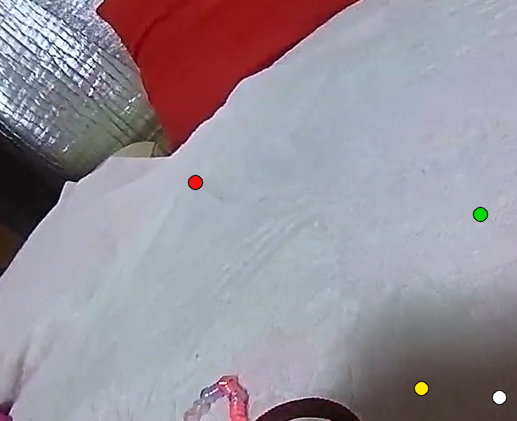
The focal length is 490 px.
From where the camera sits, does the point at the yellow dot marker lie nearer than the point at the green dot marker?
yes
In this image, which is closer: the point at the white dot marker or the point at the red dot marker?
the point at the white dot marker
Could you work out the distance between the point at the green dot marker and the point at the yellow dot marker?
approx. 0.073m
